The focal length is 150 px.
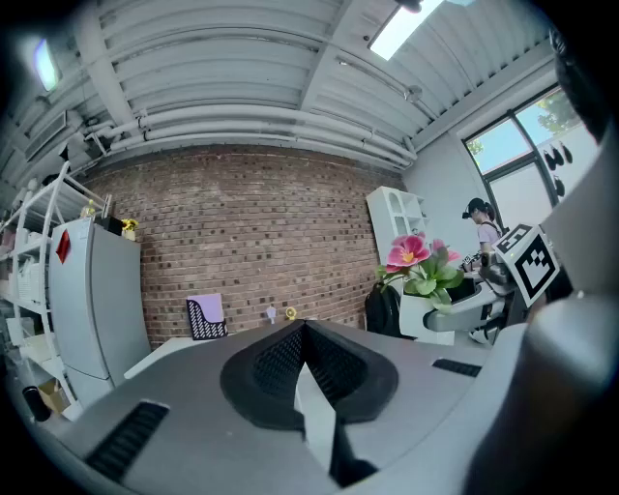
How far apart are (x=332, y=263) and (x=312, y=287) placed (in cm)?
31.1

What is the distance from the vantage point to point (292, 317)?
43.16 inches

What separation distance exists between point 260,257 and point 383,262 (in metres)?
1.33

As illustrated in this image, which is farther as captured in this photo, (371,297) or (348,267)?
(348,267)

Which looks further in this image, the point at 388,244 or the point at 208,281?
the point at 388,244

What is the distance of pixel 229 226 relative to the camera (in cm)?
114.7

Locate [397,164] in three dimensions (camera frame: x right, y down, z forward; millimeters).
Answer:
(1502, -1390, 2044)

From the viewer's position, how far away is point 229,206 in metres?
1.18

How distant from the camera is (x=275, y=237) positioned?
1273 millimetres

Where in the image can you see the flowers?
(421, 266)

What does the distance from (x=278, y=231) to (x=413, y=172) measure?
8.393 ft

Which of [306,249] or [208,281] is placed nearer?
[208,281]

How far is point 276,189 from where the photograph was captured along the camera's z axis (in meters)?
1.37

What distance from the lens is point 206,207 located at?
1100mm

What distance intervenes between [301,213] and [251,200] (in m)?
0.48

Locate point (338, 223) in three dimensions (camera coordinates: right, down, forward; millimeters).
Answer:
(316, -253, 1548)

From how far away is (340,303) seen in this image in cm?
137.5

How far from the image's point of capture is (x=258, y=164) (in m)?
1.35
